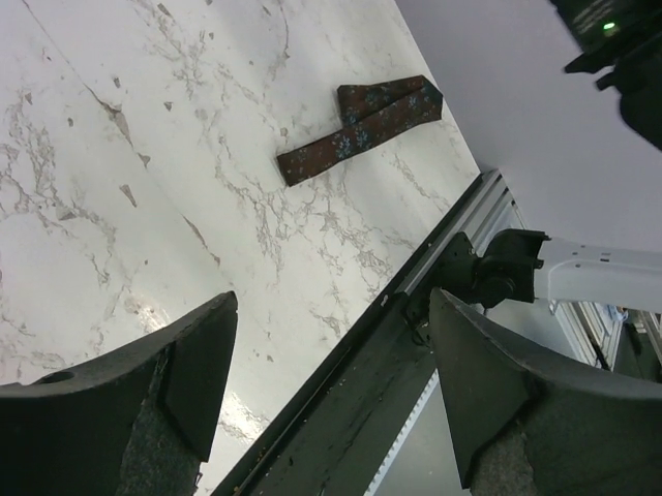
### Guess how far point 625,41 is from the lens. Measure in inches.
11.7 inches.

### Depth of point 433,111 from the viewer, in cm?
62.4 centimeters.

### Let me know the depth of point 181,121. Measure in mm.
384 millimeters.

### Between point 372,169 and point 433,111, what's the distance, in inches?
6.5 inches.

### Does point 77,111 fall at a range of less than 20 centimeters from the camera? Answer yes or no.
No.

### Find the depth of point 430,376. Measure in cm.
54.2 centimeters.

